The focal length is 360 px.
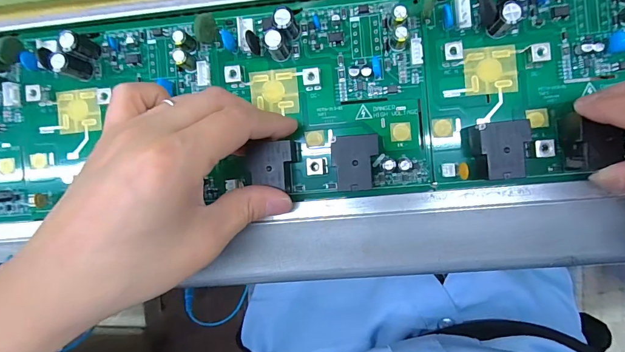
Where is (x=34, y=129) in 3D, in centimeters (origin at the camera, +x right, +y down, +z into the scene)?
(-18.6, -3.2, 25.2)

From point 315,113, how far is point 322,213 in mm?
62

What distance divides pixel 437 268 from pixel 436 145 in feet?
0.237

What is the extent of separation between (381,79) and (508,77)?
0.074 meters

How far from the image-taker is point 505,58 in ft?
0.683

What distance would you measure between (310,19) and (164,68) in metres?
0.099

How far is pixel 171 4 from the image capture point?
0.230 metres

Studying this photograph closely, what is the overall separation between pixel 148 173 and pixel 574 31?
0.785 feet

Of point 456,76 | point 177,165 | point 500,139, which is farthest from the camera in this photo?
point 456,76

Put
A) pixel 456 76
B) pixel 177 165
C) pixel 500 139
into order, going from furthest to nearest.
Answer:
pixel 456 76 → pixel 500 139 → pixel 177 165

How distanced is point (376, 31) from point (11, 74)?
246 millimetres

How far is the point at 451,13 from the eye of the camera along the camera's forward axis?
0.688 feet

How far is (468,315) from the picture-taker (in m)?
0.291

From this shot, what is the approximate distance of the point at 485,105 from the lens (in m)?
0.211

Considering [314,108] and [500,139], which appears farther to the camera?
[314,108]

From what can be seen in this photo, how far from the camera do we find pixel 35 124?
251mm

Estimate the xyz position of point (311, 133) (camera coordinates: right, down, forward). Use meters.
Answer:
(0.000, -0.027, 0.226)

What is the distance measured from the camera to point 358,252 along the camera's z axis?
0.703 ft

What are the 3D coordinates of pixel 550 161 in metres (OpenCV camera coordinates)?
(0.140, -0.009, 0.207)

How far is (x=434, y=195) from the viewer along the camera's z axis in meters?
0.212

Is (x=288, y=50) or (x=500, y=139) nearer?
(x=500, y=139)

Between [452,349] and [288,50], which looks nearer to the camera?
[452,349]

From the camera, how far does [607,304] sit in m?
0.644
